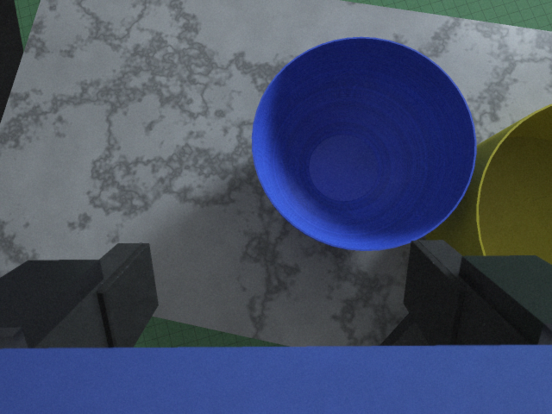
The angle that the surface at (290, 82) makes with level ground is 79 degrees.
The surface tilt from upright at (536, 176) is 90 degrees.
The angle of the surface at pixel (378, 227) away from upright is 37 degrees.
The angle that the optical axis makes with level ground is 82 degrees.
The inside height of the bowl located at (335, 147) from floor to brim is 6.6 centimetres.
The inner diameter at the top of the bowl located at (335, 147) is 13.2 centimetres.
